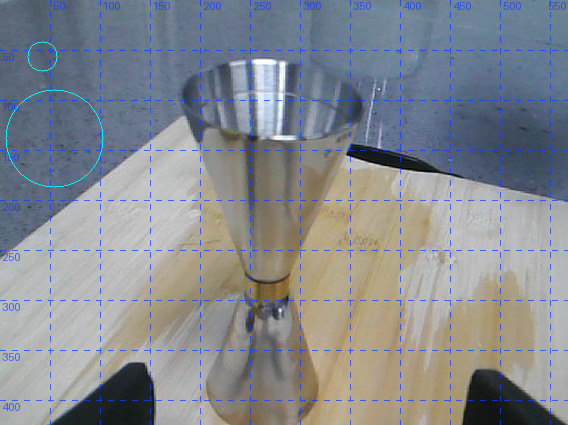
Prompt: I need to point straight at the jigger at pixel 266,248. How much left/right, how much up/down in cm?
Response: Left 1 centimeter / up 2 centimeters

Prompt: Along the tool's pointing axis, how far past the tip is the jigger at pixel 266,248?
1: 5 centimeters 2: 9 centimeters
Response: 1

